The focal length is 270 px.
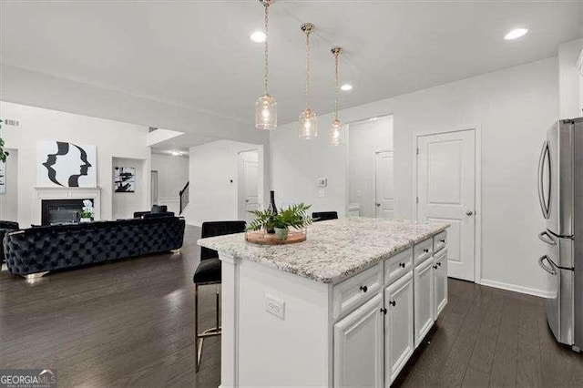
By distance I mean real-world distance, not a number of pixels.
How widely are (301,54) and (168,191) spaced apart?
9419 mm

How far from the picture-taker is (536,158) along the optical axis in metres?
3.15

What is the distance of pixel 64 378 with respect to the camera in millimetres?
1830

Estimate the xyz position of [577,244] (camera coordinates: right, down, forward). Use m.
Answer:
(2.18, 0.38, 2.07)

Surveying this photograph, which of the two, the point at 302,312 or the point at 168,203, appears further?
the point at 168,203

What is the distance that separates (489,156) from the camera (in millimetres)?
3473

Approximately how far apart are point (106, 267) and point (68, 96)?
2631mm

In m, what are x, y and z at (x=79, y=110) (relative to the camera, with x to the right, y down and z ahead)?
(-2.92, -1.15, 3.75)

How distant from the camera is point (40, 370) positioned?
190 cm

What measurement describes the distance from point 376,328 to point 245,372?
0.78 meters

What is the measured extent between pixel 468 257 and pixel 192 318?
3517mm

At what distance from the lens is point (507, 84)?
3.34 meters

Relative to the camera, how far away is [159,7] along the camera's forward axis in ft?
7.34

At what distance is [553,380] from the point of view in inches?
71.1

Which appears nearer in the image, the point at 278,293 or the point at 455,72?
the point at 278,293

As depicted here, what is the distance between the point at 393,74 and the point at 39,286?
211 inches

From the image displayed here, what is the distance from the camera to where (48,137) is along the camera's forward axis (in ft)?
23.1

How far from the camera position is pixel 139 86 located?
392 centimetres

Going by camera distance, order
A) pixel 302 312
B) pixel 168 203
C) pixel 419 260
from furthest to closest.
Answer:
pixel 168 203
pixel 419 260
pixel 302 312

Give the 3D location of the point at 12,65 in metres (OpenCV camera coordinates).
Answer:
(-3.32, -1.53, 3.24)

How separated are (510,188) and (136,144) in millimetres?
9374

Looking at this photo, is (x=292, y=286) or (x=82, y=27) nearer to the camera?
(x=292, y=286)

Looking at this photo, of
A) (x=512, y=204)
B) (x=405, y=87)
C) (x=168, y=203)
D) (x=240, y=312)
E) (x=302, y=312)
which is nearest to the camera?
(x=302, y=312)
